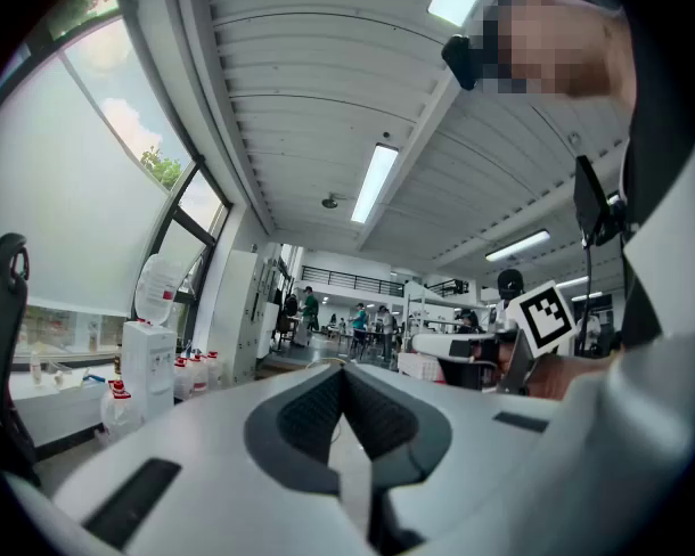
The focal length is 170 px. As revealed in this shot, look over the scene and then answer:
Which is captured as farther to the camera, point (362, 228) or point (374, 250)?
point (374, 250)

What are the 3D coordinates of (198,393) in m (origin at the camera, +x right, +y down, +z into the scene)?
(-1.489, 1.169, 1.193)

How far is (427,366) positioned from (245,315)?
246.2 centimetres

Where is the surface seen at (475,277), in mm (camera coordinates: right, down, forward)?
(3376, -21, 3967)

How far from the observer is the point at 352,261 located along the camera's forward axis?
16.041ft

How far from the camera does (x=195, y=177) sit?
1396mm

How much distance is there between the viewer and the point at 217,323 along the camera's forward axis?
1800mm

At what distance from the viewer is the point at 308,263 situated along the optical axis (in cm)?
467.0

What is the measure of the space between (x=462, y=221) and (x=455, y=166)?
3.653 feet

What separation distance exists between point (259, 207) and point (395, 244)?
104.57 inches

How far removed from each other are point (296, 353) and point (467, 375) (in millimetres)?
3949

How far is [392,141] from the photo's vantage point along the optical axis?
1409 mm

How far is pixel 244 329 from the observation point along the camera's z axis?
197.9cm

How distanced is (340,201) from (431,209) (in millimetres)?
1338

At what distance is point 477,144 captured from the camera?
118.2cm

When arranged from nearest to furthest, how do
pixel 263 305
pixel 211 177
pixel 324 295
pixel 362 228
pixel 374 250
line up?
pixel 211 177
pixel 263 305
pixel 362 228
pixel 374 250
pixel 324 295

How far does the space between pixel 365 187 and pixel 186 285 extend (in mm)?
2482

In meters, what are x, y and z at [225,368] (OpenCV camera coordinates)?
(-1.486, 1.107, 1.680)

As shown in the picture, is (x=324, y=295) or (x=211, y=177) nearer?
(x=211, y=177)

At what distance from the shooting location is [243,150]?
1.537 metres

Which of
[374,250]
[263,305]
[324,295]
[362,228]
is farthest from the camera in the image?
[324,295]

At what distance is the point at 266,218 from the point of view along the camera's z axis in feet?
9.386

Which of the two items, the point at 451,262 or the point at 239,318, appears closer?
the point at 239,318
